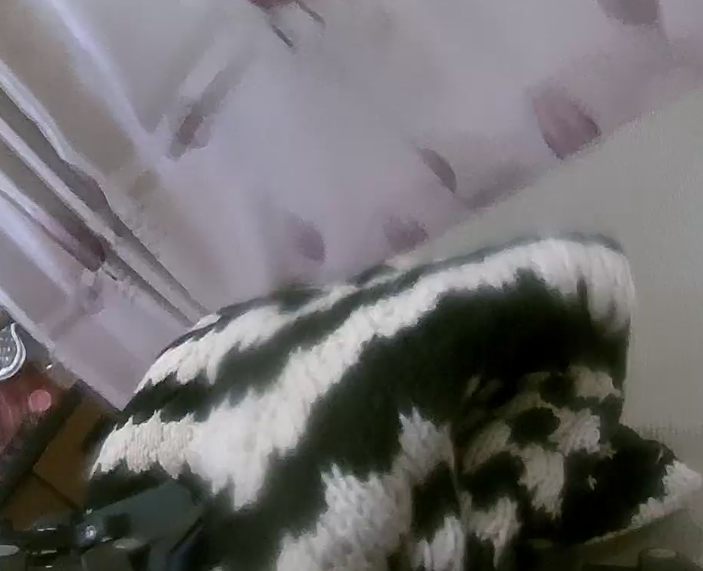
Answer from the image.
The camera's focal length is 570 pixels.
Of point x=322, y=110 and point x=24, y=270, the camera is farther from point x=24, y=270.
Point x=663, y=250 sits 10.0 inches from the camera.
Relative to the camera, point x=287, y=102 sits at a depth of 24.0 inches.
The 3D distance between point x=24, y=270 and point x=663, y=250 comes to 45.1 inches.
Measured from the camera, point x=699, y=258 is 8.8 inches away.
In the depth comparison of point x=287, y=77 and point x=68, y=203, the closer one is point x=287, y=77.
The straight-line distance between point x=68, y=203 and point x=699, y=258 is 32.3 inches.
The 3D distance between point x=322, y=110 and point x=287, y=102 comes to 1.8 inches.
